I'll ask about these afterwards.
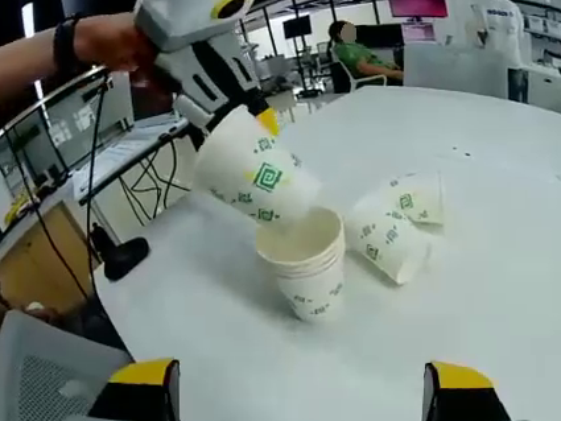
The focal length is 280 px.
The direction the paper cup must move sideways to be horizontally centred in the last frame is left.
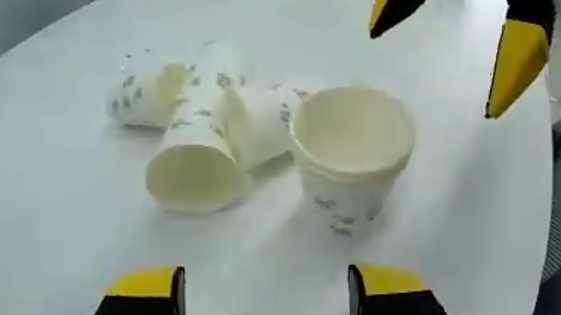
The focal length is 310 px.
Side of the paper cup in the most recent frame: left.
